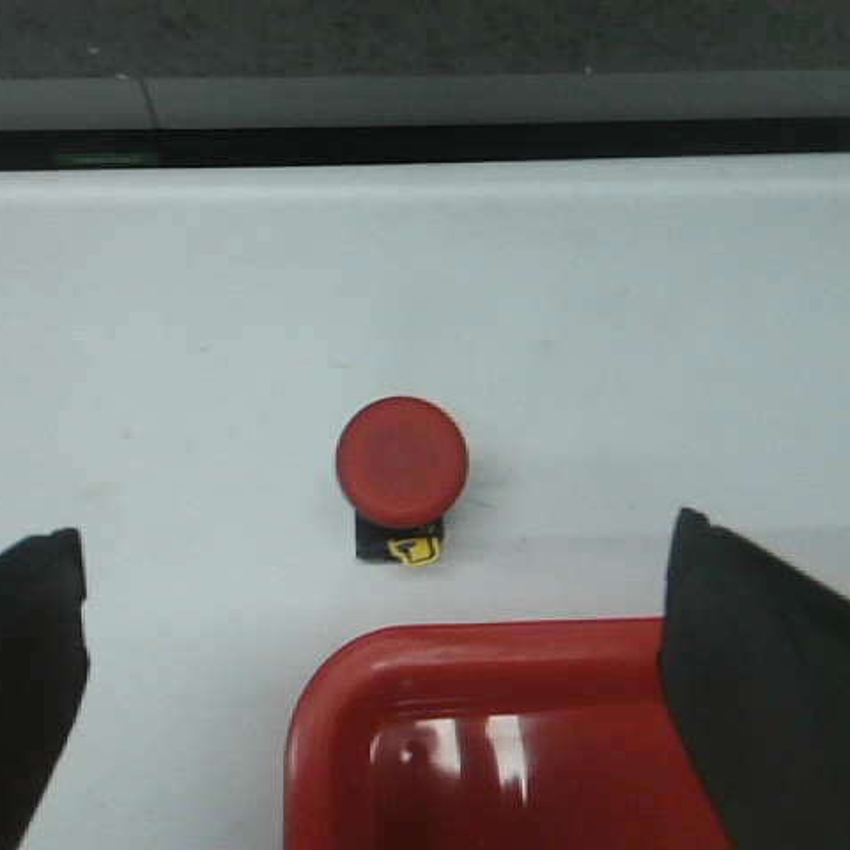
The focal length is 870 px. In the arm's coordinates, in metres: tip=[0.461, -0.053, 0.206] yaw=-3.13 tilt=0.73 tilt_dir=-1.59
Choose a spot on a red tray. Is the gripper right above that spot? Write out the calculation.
Red tray: at (337, 710)
Where the gripper would land: (334, 689)
Gap right in the picture ≈ 0.001 m
Gap up in the picture ≈ -0.006 m
Picture right, in the arm's axes = (cos(yaw), sin(yaw)) = (cos(-3.13), sin(-3.13)) = (-1.000, -0.012)
Picture up, in the arm's axes = (-sin(yaw), cos(yaw)) = (0.012, -1.000)
Move = gap right · picture right + gap up · picture up = 0.001 · (-1.000, -0.012) + (-0.006) · (0.012, -1.000) = (-0.001, 0.006) m
Target = tip + move = (0.461, -0.053) + (-0.001, 0.006) = (0.460, -0.047) m
Distance to move = √((-0.001)² + 0.006²) = 0.006 m
Lined up (within 0.02 m)? 0.006 < 0.02, so yes
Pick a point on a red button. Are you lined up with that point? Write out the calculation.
Red button: at (404, 461)
Where the gripper would land: (334, 689)
Gap right in the picture ≈ 0.016 m
Gap up in the picture ≈ 0.056 m
Picture right, in the arm's axes = (cos(yaw), sin(yaw)) = (cos(-3.13), sin(-3.13)) = (-1.000, -0.012)
Picture up, in the arm's axes = (-sin(yaw), cos(yaw)) = (0.012, -1.000)
Move = gap right · picture right + gap up · picture up = 0.016 · (-1.000, -0.012) + 0.056 · (0.012, -1.000) = (-0.015, -0.056) m
Target = tip + move = (0.461, -0.053) + (-0.015, -0.056) = (0.446, -0.109) m
Distance to move = √((-0.015)² + (-0.056)²) = 0.058 m
Lined up (within 0.02 m)? 0.058 ≥ 0.02, so no
